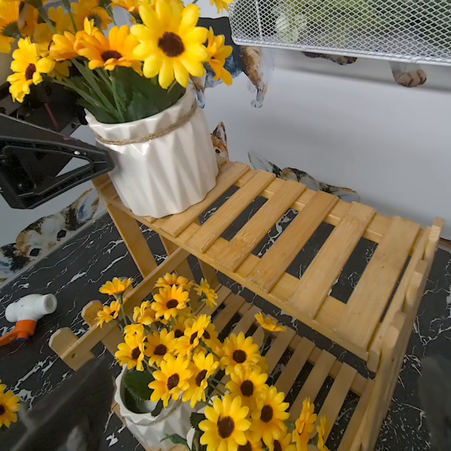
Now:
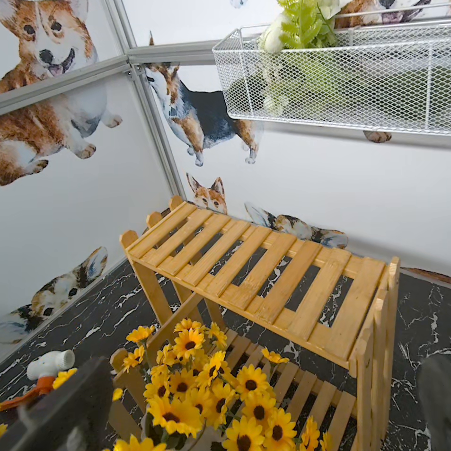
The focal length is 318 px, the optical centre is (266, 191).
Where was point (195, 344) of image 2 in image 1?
[177, 303]
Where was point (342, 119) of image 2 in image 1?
[373, 45]
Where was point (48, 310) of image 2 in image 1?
[35, 251]
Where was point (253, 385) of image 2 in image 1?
[242, 357]
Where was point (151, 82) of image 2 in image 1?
hidden
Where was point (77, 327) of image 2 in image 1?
[62, 271]
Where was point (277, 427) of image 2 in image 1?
[267, 407]
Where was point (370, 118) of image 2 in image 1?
[410, 45]
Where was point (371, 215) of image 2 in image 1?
[389, 173]
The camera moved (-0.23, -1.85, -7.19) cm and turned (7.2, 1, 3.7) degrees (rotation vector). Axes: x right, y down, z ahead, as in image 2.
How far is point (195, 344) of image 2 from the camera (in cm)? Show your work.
Same point in image 1: (177, 303)
Lens distortion: small, but non-square pixels can throw off triangulation
Estimated depth ~ 38.3 cm
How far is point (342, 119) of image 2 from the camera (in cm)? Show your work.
Same point in image 1: (373, 45)
Lens distortion: small, but non-square pixels can throw off triangulation
Estimated depth ~ 46.1 cm
